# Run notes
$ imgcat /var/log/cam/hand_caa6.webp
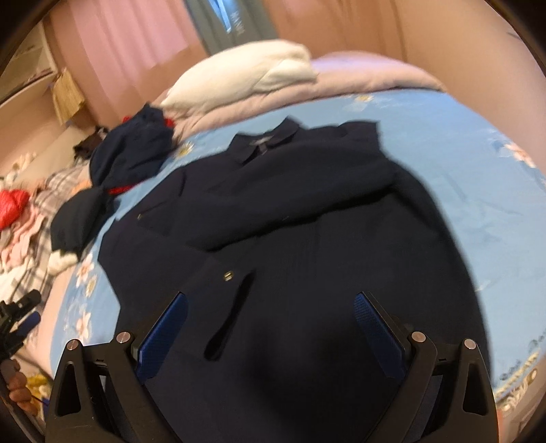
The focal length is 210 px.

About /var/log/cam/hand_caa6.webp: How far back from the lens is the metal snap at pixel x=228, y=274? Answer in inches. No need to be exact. 9 inches.
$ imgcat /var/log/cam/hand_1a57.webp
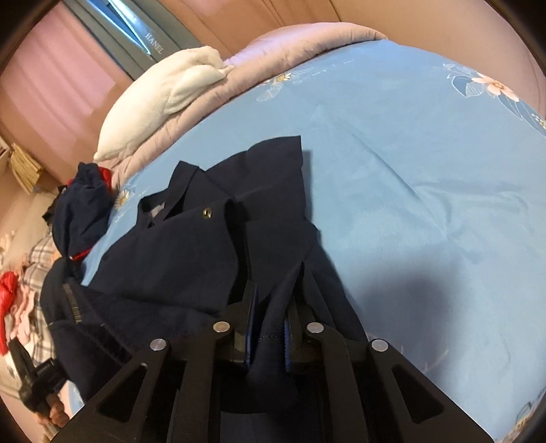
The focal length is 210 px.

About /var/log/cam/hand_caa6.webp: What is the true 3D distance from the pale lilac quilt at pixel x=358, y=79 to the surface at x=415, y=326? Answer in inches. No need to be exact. About 28 inches apart.
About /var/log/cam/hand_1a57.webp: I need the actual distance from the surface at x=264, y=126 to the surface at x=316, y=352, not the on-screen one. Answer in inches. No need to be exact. About 14 inches.
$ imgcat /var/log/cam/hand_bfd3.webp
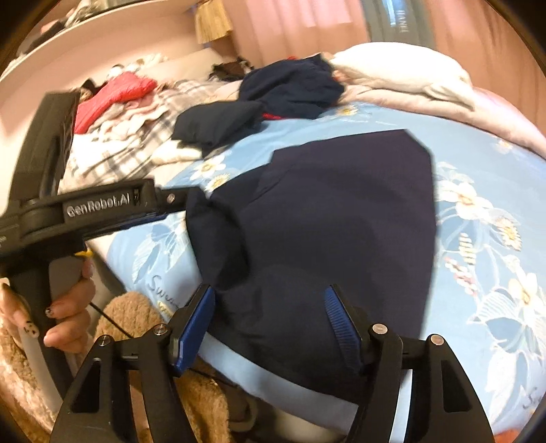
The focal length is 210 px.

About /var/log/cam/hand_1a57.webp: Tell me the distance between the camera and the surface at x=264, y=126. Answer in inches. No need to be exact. The camera is 13 inches from the surface at x=264, y=126.
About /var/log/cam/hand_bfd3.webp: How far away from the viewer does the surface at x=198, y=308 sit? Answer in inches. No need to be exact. 4 inches, roughly.
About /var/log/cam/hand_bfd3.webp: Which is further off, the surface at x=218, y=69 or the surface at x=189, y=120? I think the surface at x=218, y=69.
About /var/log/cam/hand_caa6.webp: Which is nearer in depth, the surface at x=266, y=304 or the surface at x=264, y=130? The surface at x=266, y=304.
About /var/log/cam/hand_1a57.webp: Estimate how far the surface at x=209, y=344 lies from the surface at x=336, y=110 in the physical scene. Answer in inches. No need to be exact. Around 12 inches.
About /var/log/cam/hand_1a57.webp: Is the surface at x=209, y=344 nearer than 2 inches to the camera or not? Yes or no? no
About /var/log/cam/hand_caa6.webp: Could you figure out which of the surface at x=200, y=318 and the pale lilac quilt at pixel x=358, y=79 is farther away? It would be the pale lilac quilt at pixel x=358, y=79.
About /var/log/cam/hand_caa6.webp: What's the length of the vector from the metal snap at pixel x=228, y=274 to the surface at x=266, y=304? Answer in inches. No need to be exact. The distance is about 2 inches.
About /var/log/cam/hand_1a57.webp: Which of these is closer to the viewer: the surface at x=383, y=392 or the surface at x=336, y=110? The closer one is the surface at x=383, y=392.
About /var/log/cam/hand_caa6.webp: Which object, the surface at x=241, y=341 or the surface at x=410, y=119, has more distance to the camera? The surface at x=410, y=119 lies farther out.
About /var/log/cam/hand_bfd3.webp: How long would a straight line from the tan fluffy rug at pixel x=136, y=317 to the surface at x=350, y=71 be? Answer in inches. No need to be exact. Just about 37 inches.
